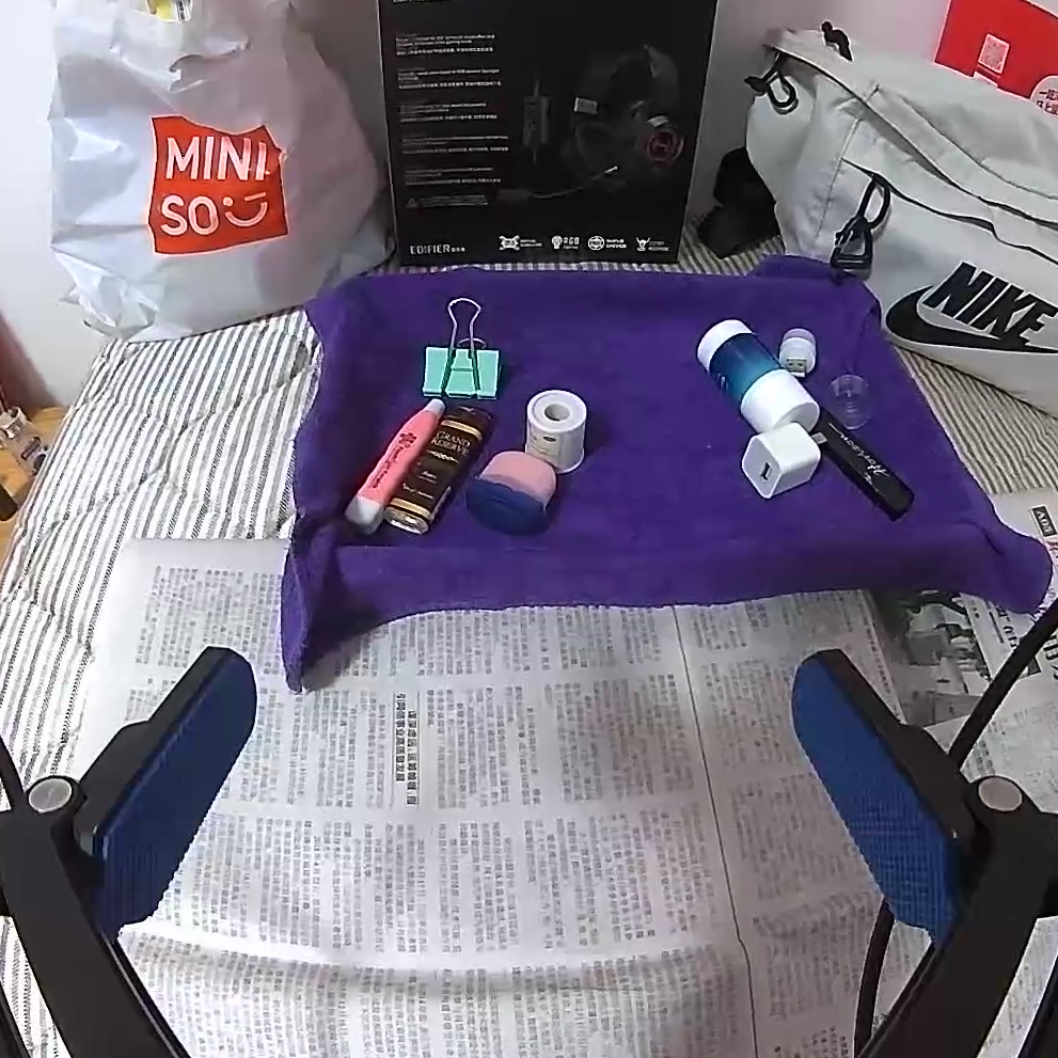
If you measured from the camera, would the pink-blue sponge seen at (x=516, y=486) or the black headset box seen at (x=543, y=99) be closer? pink-blue sponge
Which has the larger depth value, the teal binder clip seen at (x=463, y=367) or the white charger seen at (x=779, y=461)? teal binder clip
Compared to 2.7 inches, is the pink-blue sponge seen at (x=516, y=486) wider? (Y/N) N.
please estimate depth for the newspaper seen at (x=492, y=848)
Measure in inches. 8.3
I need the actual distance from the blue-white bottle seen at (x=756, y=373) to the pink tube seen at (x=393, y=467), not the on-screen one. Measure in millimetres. 195
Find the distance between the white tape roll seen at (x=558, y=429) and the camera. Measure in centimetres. 30.7
